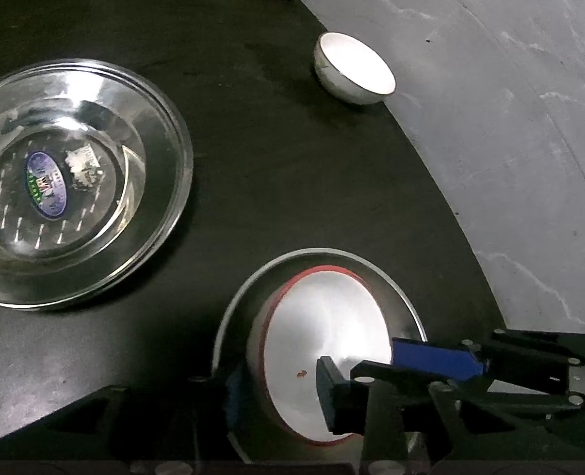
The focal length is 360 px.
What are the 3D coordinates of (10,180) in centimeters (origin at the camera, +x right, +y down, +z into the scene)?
(-16.9, -4.0, 16.9)

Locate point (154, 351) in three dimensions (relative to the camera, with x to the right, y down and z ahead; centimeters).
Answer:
(-7.6, 6.2, 18.2)

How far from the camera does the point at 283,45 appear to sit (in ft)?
1.118

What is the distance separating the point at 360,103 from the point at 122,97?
0.708 feet

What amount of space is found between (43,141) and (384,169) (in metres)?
0.281

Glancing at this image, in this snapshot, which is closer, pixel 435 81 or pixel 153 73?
pixel 153 73

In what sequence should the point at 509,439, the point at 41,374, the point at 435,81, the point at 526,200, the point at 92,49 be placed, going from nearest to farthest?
1. the point at 509,439
2. the point at 41,374
3. the point at 92,49
4. the point at 526,200
5. the point at 435,81

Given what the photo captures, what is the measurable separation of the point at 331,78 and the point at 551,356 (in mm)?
279

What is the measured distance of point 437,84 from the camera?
0.323 metres

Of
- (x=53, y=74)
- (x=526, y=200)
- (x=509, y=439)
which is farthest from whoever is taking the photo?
(x=526, y=200)

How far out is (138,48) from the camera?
0.851 ft

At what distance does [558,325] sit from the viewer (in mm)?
285

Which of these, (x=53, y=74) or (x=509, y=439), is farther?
(x=53, y=74)

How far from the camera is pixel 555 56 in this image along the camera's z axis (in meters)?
0.217

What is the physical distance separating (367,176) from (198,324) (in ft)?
0.637

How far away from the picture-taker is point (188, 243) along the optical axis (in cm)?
21.6

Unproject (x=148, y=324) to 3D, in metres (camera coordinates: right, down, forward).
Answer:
(-0.080, 0.047, 0.186)

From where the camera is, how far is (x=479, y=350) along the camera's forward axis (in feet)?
0.563

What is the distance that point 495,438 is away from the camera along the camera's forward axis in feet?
0.202

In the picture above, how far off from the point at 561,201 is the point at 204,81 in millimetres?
325

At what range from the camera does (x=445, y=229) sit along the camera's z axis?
0.337 m

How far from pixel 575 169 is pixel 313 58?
10.95 inches

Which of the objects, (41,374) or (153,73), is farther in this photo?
(153,73)
